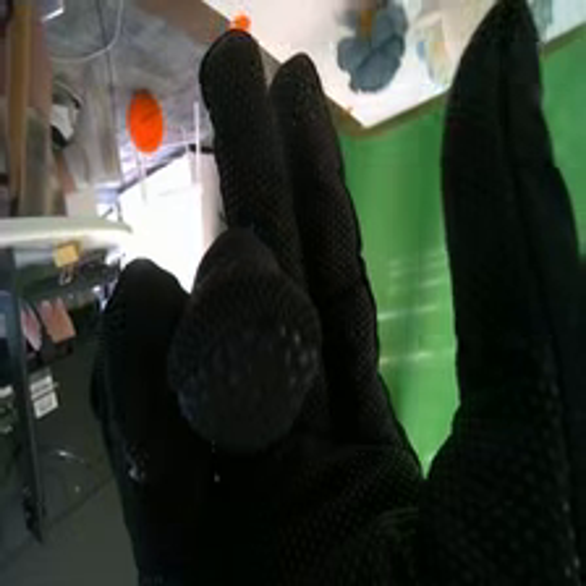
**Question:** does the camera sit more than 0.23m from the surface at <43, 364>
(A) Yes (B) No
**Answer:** A

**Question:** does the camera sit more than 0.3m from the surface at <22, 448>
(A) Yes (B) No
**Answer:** A

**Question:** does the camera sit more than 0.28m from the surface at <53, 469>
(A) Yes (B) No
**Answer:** A

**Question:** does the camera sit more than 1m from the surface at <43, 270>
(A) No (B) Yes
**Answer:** A

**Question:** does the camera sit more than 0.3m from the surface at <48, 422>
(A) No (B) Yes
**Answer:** B

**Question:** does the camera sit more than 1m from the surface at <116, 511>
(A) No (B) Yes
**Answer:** A

